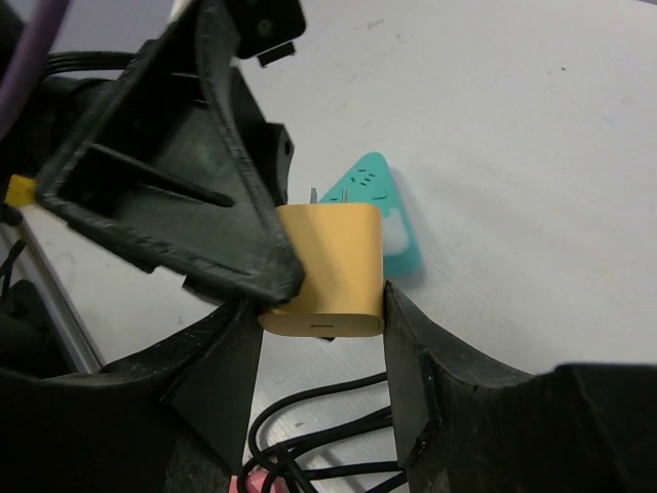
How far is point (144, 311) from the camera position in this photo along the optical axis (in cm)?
42.5

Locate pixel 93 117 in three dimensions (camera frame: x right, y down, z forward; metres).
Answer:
(-0.080, -0.042, 0.132)

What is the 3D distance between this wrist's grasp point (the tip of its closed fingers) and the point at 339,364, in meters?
0.217

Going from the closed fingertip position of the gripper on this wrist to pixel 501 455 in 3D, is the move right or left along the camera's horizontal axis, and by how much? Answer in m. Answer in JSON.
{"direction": "right", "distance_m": 0.024}

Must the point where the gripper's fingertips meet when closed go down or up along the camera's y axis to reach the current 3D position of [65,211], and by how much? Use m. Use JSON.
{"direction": "up", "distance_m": 0.028}

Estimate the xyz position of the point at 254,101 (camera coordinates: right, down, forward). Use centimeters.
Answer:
(-4.3, -7.4, 20.8)

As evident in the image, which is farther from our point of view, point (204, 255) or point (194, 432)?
point (204, 255)

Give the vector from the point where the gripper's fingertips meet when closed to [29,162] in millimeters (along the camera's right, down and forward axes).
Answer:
(-137, -56, 36)

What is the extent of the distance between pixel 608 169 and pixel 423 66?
0.244 meters

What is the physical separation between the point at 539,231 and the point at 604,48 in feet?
0.811

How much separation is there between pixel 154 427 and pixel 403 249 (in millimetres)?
283

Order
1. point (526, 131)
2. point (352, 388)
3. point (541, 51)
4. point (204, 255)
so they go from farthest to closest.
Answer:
point (541, 51) > point (526, 131) > point (352, 388) > point (204, 255)

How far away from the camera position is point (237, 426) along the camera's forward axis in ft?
0.351

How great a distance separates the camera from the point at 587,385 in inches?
1.28

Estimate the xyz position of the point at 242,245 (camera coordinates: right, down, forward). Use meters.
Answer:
(-0.027, 0.000, 0.118)

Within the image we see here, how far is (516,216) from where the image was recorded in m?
0.374

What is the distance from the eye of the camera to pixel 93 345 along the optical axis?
0.420m

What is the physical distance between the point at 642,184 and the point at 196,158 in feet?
1.285

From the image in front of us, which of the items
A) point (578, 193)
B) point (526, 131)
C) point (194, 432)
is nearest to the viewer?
point (194, 432)

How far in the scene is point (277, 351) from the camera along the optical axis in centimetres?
36.8

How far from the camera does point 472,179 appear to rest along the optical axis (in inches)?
15.89

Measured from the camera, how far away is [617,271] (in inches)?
12.95

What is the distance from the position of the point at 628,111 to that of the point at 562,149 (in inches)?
3.09

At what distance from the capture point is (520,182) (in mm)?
389

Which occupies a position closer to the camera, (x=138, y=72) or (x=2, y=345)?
(x=138, y=72)

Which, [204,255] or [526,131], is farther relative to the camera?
[526,131]

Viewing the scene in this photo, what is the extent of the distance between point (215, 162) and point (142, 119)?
0.034 meters
